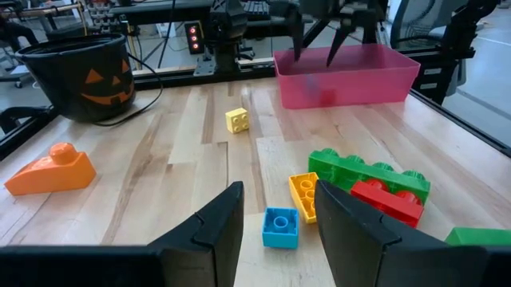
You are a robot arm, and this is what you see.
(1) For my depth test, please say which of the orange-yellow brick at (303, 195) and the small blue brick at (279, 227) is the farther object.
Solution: orange-yellow brick
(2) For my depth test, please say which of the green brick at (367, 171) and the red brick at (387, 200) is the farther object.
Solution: green brick
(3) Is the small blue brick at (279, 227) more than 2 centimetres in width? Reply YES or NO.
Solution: YES
